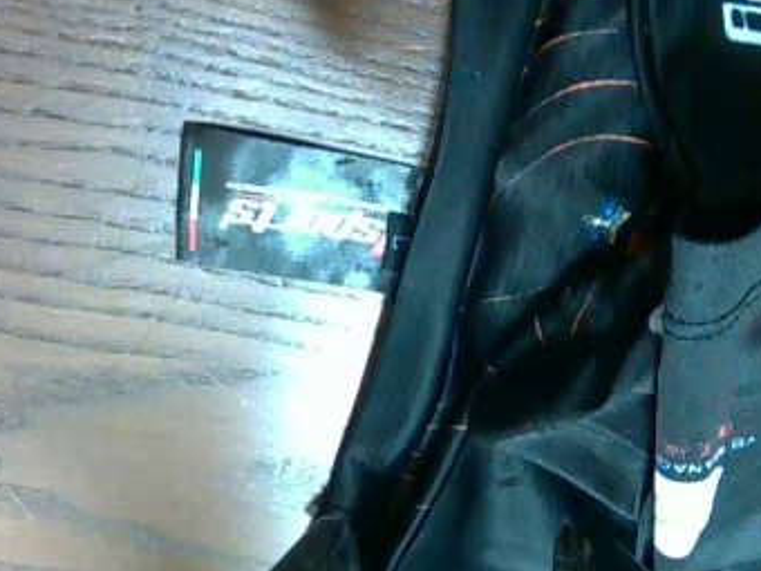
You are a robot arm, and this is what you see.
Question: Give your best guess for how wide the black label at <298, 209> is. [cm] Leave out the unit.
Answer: 4.3

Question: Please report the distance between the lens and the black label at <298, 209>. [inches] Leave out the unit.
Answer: 5.8

